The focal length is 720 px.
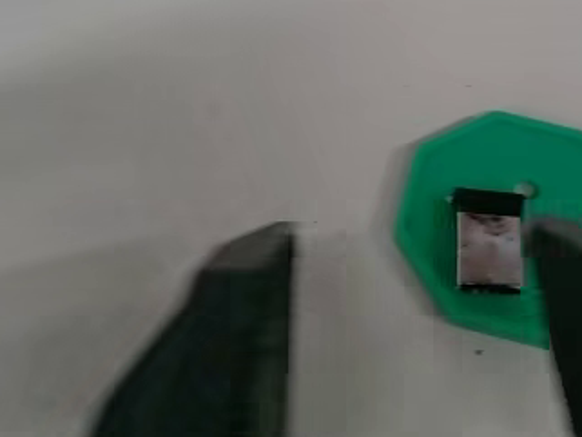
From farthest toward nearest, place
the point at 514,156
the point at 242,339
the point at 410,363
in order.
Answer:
the point at 514,156 → the point at 410,363 → the point at 242,339

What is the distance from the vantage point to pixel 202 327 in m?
0.072

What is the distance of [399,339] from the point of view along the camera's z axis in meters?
0.116

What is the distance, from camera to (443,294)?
12.0 cm

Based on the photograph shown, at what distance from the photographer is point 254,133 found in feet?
0.455

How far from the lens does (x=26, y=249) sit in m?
0.127

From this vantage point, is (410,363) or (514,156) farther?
(514,156)

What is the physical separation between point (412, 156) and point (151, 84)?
5.4 centimetres

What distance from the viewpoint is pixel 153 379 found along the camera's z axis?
0.220 ft

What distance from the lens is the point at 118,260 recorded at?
0.126 meters

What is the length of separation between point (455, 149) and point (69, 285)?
0.073m

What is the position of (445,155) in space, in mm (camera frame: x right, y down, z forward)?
(29, -12, 134)

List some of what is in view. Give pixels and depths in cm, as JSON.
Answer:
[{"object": "small receiver", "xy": [490, 243], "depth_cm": 12.1}]

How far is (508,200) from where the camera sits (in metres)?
0.125

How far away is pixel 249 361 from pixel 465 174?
7.7cm

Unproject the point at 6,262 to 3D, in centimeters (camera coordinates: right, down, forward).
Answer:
(-4.8, 0.7, 12.6)
